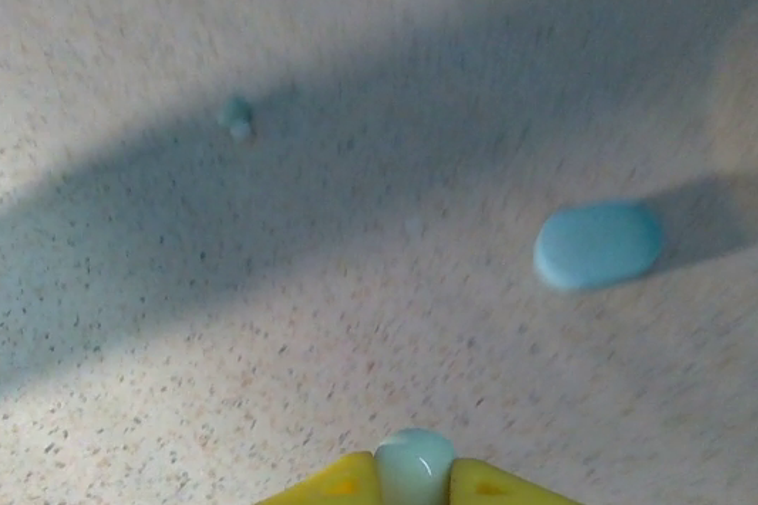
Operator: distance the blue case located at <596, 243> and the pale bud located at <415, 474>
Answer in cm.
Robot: They're about 20.6 centimetres apart.
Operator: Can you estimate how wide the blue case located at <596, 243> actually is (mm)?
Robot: 41 millimetres
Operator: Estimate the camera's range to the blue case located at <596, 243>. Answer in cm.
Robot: It's roughly 26.6 centimetres from the lens.
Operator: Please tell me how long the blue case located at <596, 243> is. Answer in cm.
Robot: It's about 6.1 centimetres long.
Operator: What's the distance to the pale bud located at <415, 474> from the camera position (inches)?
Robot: About 3.4 inches.
